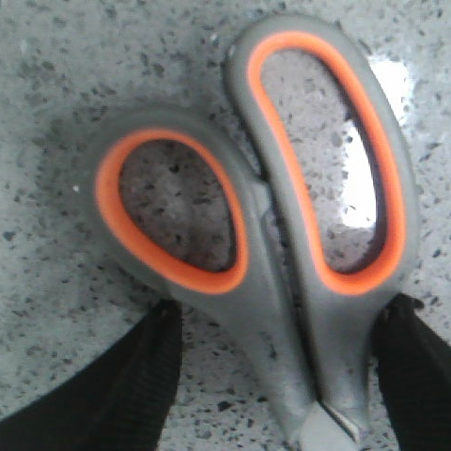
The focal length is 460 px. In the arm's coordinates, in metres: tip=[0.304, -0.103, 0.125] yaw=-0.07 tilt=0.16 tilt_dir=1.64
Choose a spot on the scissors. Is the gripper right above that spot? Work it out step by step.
Scissors: at (316, 394)
Spot straight below the gripper: (280, 335)
Offset right in the picture ≈ 0.010 m
Offset up in the picture ≈ -0.017 m
Picture right, in the arm's axes = (cos(yaw), sin(yaw)) = (cos(-0.07), sin(-0.07)) = (0.998, -0.070)
Picture up, in the arm's axes = (-sin(yaw), cos(yaw)) = (0.070, 0.998)
Move = offset right · picture right + offset up · picture up = 0.010 · (0.998, -0.070) + (-0.017) · (0.070, 0.998) = (0.009, -0.018) m
Goal = tip + move = (0.304, -0.103) + (0.009, -0.018) = (0.313, -0.121) m
Distance to move = √(0.009² + (-0.018)²) = 0.02012 m
Lined up (within 0.02 m)? 0.02012 ≥ 0.02, so no
